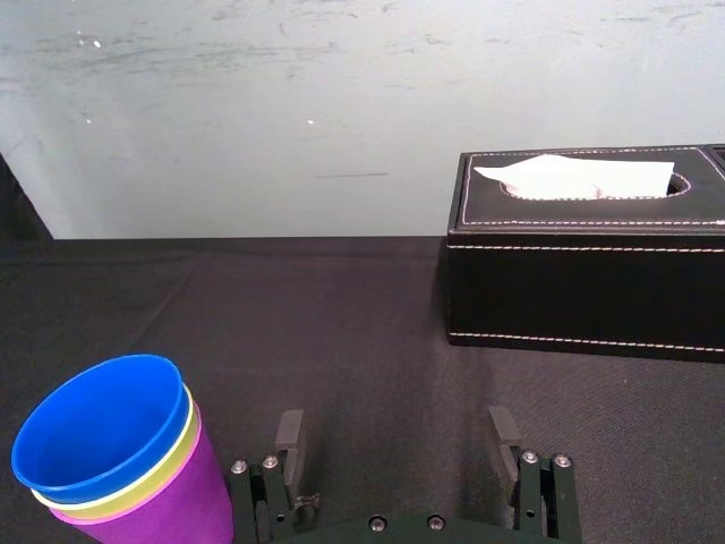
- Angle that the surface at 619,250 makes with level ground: 87°
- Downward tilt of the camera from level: 35°
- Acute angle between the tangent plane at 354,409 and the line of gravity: 90°
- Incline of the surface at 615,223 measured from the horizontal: 1°
